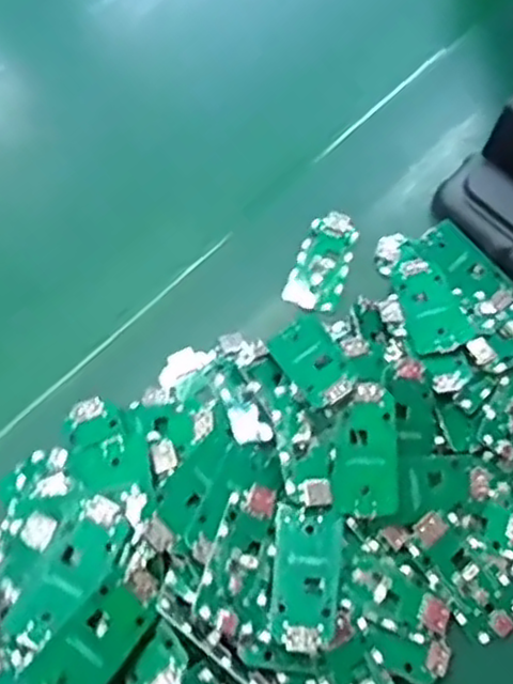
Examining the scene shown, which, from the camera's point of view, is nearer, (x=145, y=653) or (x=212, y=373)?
(x=145, y=653)

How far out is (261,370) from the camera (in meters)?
0.405

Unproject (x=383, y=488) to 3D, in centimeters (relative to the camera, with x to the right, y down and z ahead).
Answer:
(6.3, 7.1, 36.8)

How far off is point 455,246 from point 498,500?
148 millimetres

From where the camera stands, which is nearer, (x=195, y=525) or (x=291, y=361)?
(x=195, y=525)

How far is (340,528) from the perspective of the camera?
369mm

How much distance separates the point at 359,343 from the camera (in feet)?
1.322

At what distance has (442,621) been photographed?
36.2 centimetres

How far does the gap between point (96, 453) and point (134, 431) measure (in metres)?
0.021

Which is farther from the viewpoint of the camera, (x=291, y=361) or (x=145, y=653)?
(x=291, y=361)

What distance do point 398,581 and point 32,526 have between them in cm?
17.2

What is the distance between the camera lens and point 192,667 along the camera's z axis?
0.348 metres

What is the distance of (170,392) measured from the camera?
409 millimetres

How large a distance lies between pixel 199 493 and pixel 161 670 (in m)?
0.075

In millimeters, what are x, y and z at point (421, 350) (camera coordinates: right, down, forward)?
(91, 4, 401)

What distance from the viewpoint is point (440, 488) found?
37.8 cm

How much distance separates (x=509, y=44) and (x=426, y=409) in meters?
0.357

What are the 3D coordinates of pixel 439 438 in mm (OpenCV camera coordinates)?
(97, 50, 389)

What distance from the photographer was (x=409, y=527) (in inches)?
14.76

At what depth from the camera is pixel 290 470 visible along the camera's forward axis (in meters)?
0.375
